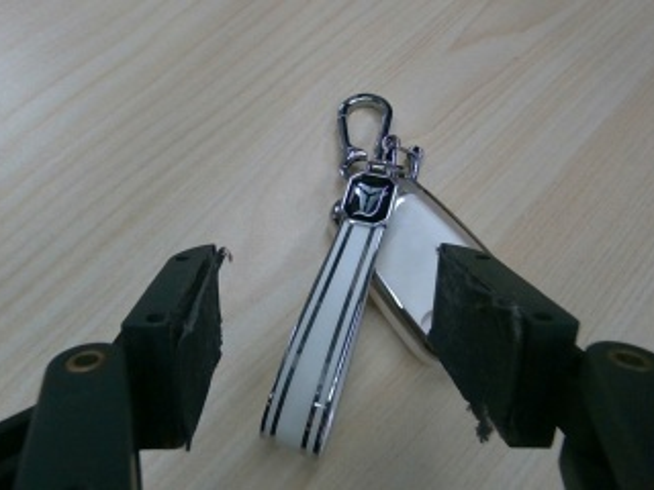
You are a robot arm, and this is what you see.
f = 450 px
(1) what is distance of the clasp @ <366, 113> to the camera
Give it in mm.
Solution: 186 millimeters.
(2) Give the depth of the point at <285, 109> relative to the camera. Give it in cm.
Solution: 18.4 centimeters.
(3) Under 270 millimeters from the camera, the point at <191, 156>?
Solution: Yes.
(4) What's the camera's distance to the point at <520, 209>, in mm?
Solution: 176 millimeters.
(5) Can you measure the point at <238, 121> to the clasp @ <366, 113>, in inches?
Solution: 2.1 inches.
